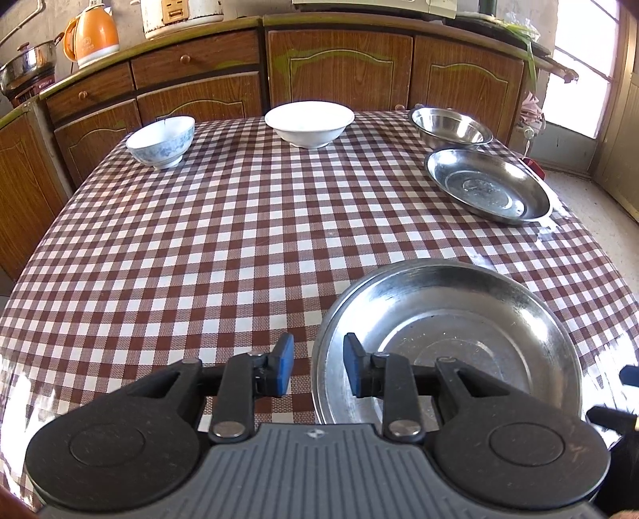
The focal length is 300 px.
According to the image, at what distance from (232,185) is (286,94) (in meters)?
0.445

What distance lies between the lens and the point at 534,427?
0.162 feet

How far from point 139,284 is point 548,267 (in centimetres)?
48.4

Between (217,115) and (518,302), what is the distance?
32.15 inches

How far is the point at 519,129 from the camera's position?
736 millimetres

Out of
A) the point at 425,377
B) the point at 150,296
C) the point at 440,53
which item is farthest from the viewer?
the point at 440,53

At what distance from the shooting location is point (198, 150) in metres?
0.495

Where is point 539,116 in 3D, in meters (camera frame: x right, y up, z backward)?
(0.868, 0.608, -0.804)

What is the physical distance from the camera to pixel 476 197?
0.387m

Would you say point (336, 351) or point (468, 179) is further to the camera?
point (468, 179)

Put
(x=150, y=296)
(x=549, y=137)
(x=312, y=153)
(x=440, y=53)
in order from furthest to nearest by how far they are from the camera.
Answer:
(x=549, y=137), (x=440, y=53), (x=312, y=153), (x=150, y=296)

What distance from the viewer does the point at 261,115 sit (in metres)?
0.732

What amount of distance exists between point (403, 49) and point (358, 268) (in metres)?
0.667

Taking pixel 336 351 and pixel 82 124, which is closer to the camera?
pixel 336 351

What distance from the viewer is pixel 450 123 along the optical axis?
1.690ft

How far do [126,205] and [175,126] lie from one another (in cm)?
19.1

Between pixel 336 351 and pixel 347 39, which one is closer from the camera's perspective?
pixel 336 351

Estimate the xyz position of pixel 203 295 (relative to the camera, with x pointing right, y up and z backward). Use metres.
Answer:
(-0.112, -0.023, -0.277)

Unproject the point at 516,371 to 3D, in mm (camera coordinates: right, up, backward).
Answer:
(170, -86, -204)

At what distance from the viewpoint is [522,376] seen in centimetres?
20.0

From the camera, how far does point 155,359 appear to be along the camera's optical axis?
0.228 metres

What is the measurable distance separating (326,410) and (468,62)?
2.910 ft

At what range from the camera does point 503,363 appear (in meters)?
0.212
